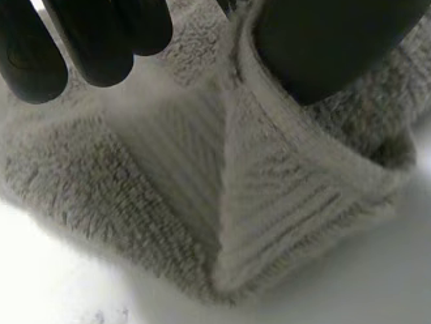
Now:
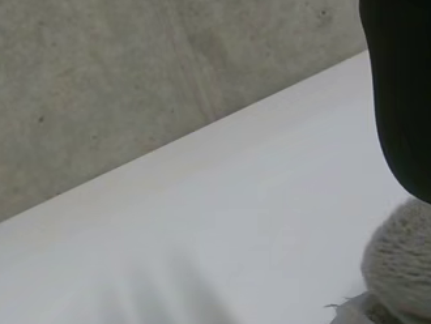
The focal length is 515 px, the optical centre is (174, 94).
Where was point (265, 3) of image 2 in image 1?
out of view
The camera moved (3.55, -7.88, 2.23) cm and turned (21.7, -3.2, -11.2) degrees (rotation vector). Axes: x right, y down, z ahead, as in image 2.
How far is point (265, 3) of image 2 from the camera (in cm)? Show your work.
In image 1: out of view, so can't triangulate
Estimated depth ≈ 71.9 cm
